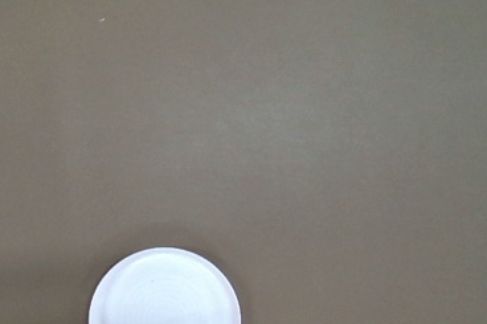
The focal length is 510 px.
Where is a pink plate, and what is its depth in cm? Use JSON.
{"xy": [150, 302], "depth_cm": 63.2}
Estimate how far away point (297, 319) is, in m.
0.638
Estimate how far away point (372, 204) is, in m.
0.621
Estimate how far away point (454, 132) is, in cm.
61.1
